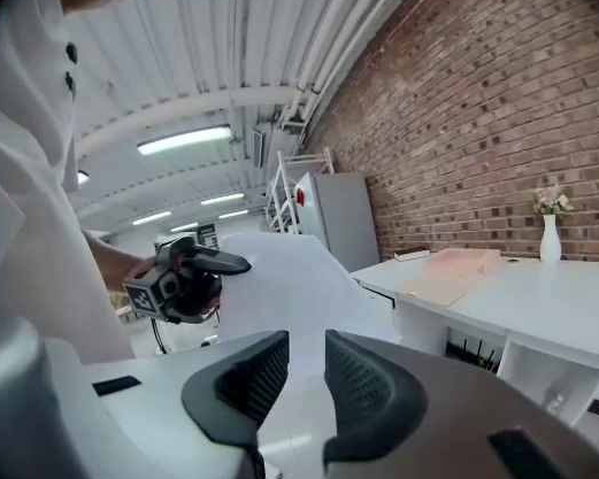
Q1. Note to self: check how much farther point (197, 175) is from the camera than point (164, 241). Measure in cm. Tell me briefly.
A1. Point (197, 175) is farther by 358 cm.

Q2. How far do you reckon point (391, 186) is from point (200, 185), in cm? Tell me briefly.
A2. It comes to 477 cm.

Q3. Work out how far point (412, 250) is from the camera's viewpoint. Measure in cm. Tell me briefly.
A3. Roughly 111 cm.

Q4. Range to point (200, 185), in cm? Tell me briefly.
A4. About 439 cm.

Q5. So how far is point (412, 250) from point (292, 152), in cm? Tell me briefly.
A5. They're about 287 cm apart.

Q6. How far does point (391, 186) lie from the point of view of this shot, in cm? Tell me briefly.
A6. Roughly 137 cm from the viewpoint.

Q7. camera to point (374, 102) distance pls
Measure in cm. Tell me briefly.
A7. I'd say 126 cm.

